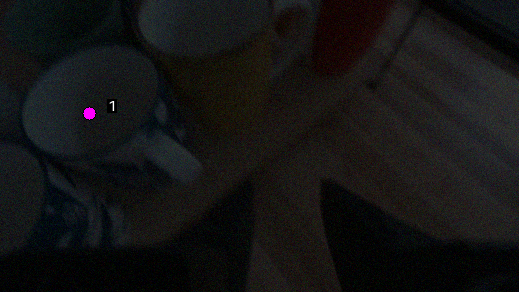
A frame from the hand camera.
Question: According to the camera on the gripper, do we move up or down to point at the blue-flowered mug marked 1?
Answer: up

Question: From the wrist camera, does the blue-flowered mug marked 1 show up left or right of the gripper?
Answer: left

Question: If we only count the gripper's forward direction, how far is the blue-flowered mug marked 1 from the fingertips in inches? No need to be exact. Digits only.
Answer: 3

